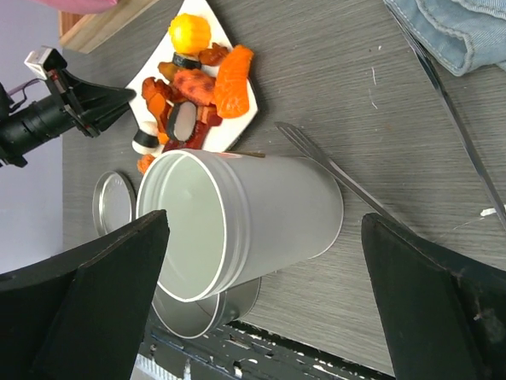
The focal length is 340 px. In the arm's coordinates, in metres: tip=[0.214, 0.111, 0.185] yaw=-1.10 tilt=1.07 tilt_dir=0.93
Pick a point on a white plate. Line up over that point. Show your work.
White plate: at (223, 137)
Spot straight below the gripper: (395, 203)
Offset right in the image ≈ -0.193 m
Offset up in the image ≈ 0.075 m
Image right, in the arm's axes = (cos(yaw), sin(yaw)) = (cos(-1.10), sin(-1.10)) = (0.454, -0.891)
Image up, in the arm's axes = (-sin(yaw), cos(yaw)) = (0.891, 0.454)
Move = offset right × image right + offset up × image up = -0.193 × (0.454, -0.891) + 0.075 × (0.891, 0.454) = (-0.021, 0.206) m
Goal = tip + move = (0.214, 0.111) + (-0.021, 0.206) = (0.193, 0.317) m
Length of the move = √((-0.021)² + 0.206²) = 0.207 m
Already lined up (within 0.02 m)? 0.207 ≥ 0.02, so no
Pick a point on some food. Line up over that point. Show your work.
Food: at (230, 89)
Spot straight below the gripper: (395, 203)
Offset right in the image ≈ -0.161 m
Offset up in the image ≈ 0.121 m
Image right, in the arm's axes = (cos(yaw), sin(yaw)) = (cos(-1.10), sin(-1.10)) = (0.454, -0.891)
Image up, in the arm's axes = (-sin(yaw), cos(yaw)) = (0.891, 0.454)
Move = offset right × image right + offset up × image up = -0.161 × (0.454, -0.891) + 0.121 × (0.891, 0.454) = (0.035, 0.198) m
Goal = tip + move = (0.214, 0.111) + (0.035, 0.198) = (0.249, 0.309) m
Length of the move = √(0.035² + 0.198²) = 0.201 m
Already lined up (within 0.02 m)? 0.201 ≥ 0.02, so no
